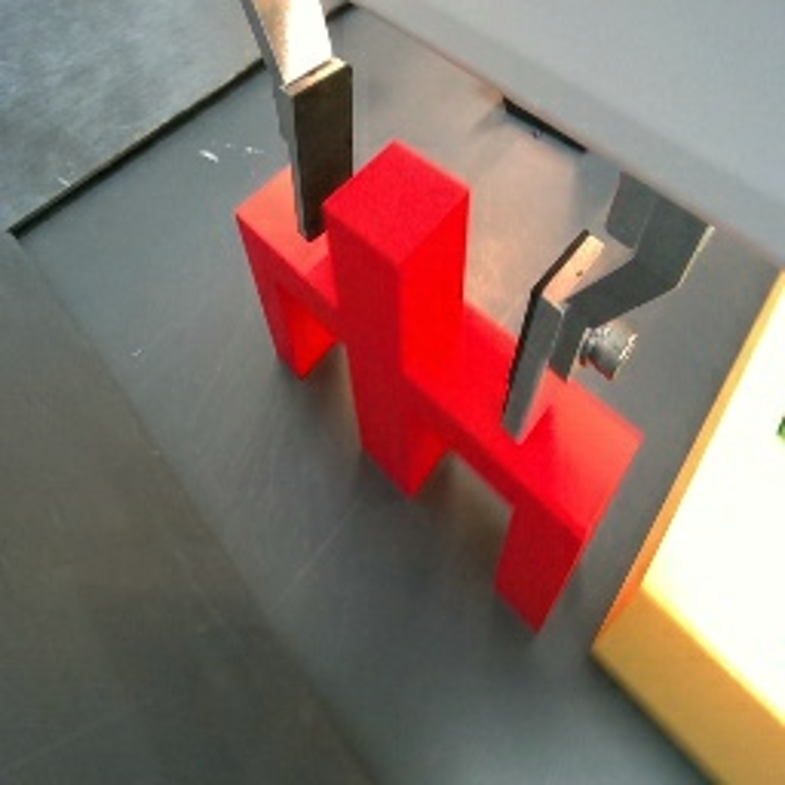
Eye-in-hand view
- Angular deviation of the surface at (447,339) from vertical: 89°
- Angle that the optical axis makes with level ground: 54°
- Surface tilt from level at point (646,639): 90°
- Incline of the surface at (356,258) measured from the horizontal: 89°
